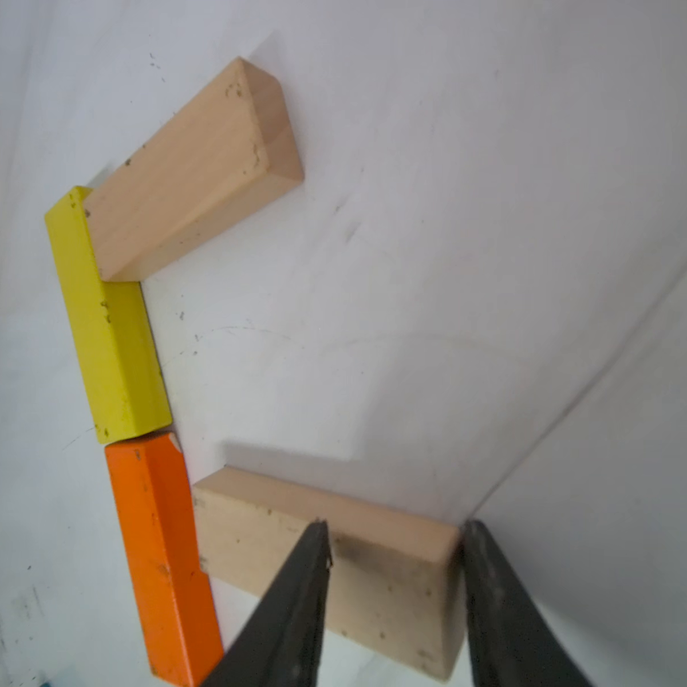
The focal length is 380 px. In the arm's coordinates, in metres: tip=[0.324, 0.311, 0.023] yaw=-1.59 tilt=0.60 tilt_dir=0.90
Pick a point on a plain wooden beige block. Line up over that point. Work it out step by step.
Plain wooden beige block: at (220, 163)
Spot straight below the gripper: (395, 548)
Gap right in the image ~ -0.051 m
Gap up in the image ~ 0.091 m
Image right, in the arm's axes = (cos(yaw), sin(yaw)) = (cos(-1.59), sin(-1.59)) = (-0.019, -1.000)
Image up, in the arm's axes = (-sin(yaw), cos(yaw)) = (1.000, -0.019)
Move = gap right * image right + gap up * image up = -0.051 * (-0.019, -1.000) + 0.091 * (1.000, -0.019) = (0.092, 0.049) m
New position = tip + move = (0.324, 0.311) + (0.092, 0.049) = (0.416, 0.360) m
Distance to move = sqrt(0.092**2 + 0.049**2) = 0.104 m
Lined up before moving (within 0.02 m)? 0.104 >= 0.02, so no
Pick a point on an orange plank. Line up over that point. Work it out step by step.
Orange plank: at (151, 490)
Spot straight below the gripper: (395, 548)
Gap right in the image ~ -0.096 m
Gap up in the image ~ -0.008 m (measured in the arm's xy plane; from this camera angle, the point appears above the landing spot)
Image right, in the arm's axes = (cos(yaw), sin(yaw)) = (cos(-1.59), sin(-1.59)) = (-0.019, -1.000)
Image up, in the arm's axes = (-sin(yaw), cos(yaw)) = (1.000, -0.019)
Move = gap right * image right + gap up * image up = -0.096 * (-0.019, -1.000) + (-0.008) * (1.000, -0.019) = (-0.006, 0.096) m
New position = tip + move = (0.324, 0.311) + (-0.006, 0.096) = (0.318, 0.407) m
Distance to move = sqrt((-0.006)**2 + 0.096**2) = 0.096 m
Lined up before moving (within 0.02 m)? 0.096 >= 0.02, so no
